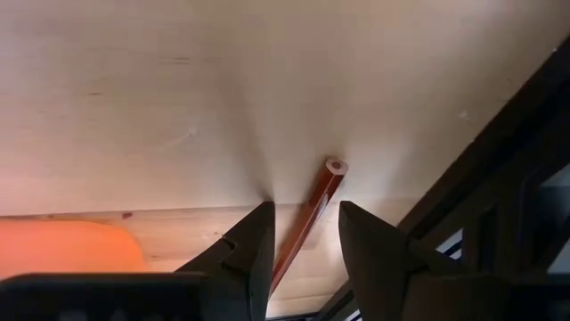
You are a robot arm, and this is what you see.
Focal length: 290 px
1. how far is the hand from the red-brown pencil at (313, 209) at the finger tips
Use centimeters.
Straight-line range from the fingertips to the red-brown pencil at (313, 209): 0.6cm.
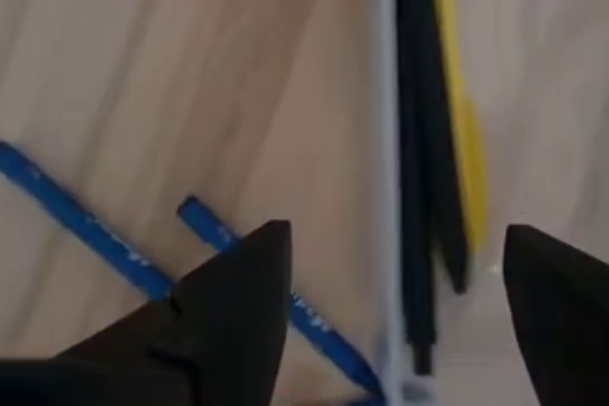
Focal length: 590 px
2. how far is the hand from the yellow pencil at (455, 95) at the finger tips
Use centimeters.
Straight-line range from the fingertips to the yellow pencil at (455, 95): 10.5cm.
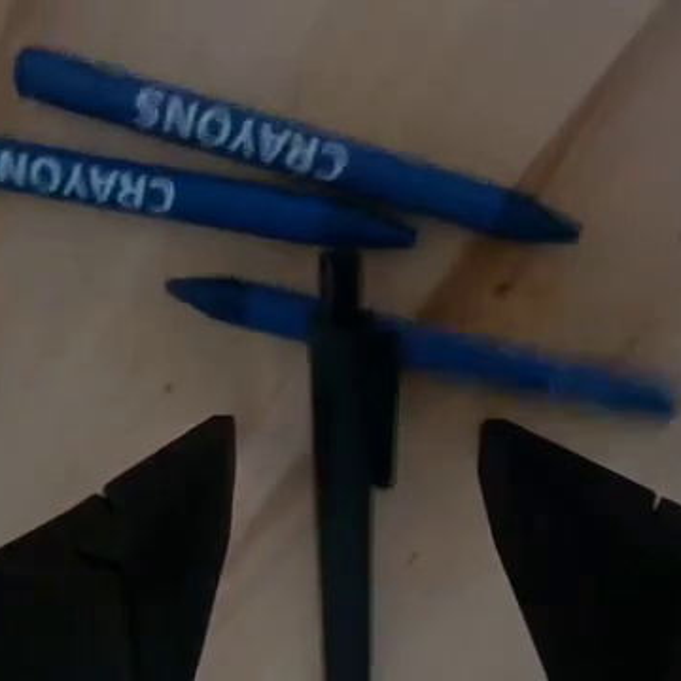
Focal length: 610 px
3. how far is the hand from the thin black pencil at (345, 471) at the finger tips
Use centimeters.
Straight-line range from the fingertips to the thin black pencil at (345, 471): 0.5cm.
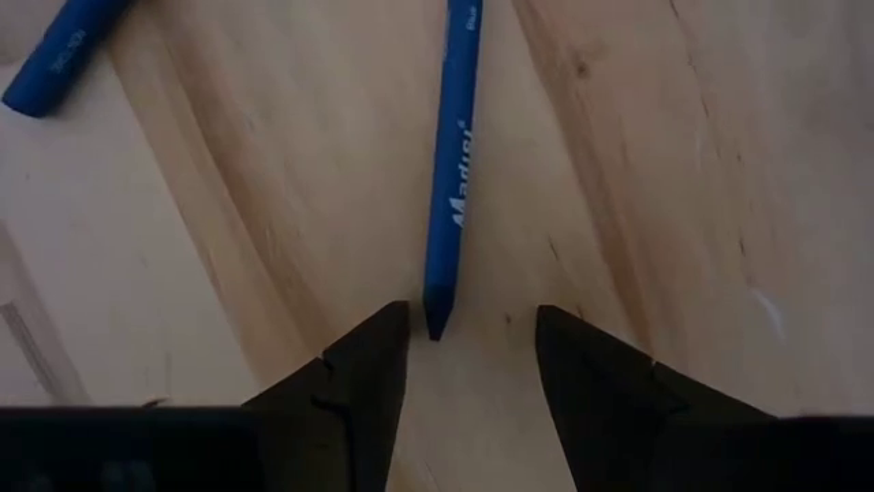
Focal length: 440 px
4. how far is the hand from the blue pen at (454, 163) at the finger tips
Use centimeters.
Straight-line range from the fingertips to the blue pen at (454, 163): 4.0cm.
